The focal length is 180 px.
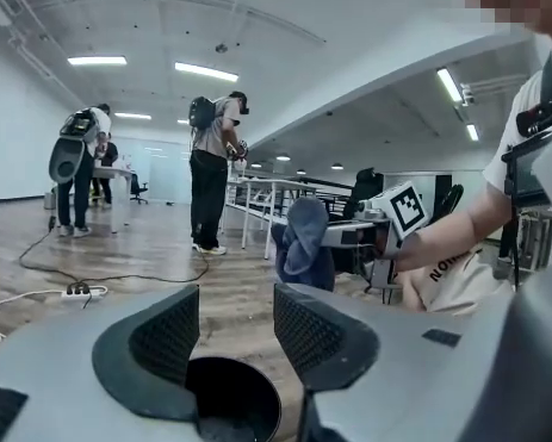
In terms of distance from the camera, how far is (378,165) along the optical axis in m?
4.624

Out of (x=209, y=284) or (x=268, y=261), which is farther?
(x=268, y=261)

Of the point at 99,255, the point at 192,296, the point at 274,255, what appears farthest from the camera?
the point at 274,255

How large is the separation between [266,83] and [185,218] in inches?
124.85

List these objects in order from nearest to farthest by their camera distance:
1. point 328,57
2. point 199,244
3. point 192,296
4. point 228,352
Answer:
point 192,296 < point 228,352 < point 199,244 < point 328,57

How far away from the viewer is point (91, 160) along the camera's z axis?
1.087 metres

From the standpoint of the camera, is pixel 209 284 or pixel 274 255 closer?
pixel 209 284

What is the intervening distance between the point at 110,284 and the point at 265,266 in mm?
1155

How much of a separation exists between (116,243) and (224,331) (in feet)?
4.626

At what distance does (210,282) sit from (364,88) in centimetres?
283.5

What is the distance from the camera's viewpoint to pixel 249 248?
1.960m

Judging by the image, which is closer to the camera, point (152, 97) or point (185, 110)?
point (152, 97)

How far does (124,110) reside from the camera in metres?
3.478

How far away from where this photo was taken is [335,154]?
5036 millimetres

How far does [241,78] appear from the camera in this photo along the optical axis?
9.458ft

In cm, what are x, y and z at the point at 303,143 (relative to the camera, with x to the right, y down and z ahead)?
(82.7, -215.3, 484.2)

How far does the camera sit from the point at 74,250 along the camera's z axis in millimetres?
897

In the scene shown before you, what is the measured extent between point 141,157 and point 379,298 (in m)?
5.705

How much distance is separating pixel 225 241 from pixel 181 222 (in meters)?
1.168

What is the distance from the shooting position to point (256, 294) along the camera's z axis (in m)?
1.091

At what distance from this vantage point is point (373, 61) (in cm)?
170.0

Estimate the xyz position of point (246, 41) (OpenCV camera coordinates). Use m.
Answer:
(-0.326, -2.857, 2.030)

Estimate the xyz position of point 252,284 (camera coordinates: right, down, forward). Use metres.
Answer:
(-0.153, 0.435, 1.211)
